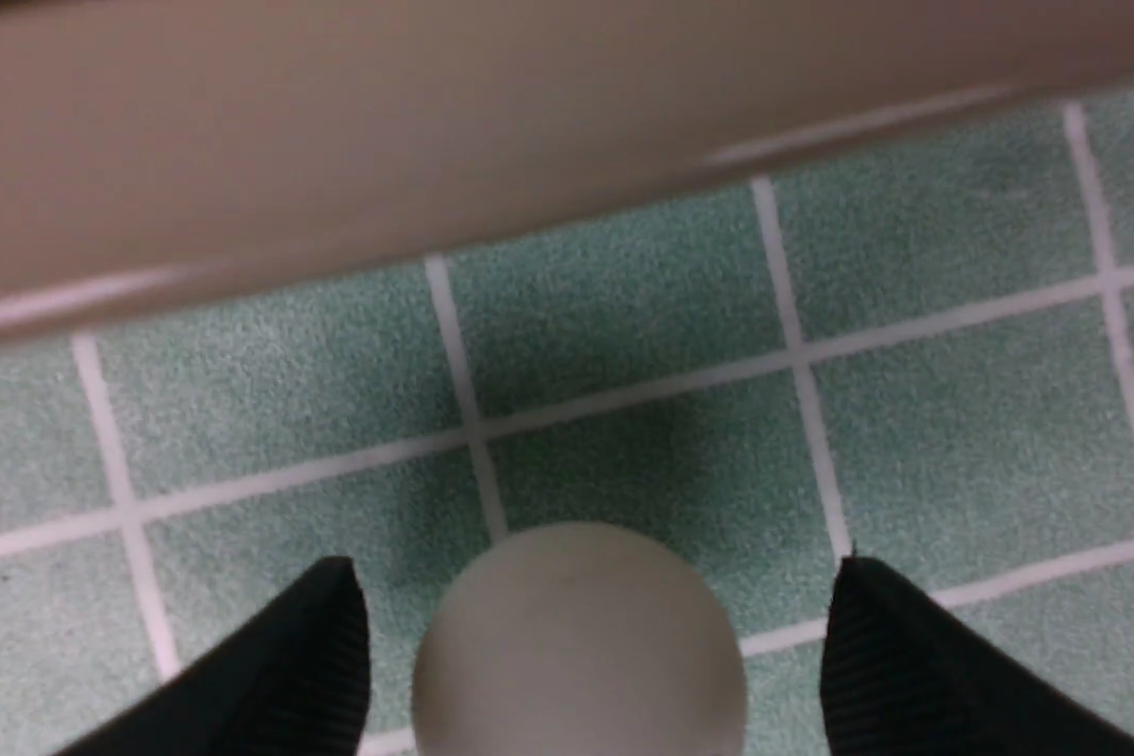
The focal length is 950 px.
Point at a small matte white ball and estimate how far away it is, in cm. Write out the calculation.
Pixel: (582, 663)
Endpoints: (423, 639), (735, 639)
Apparent size = 735 - 423 = 312 px
Actual size: about 3.5 cm
Depth = focal length * actual size / apparent size = 950 * 3.5 / 312 = 10.7 cm
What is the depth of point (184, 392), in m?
0.13
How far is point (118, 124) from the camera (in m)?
0.04
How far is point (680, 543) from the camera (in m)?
0.14
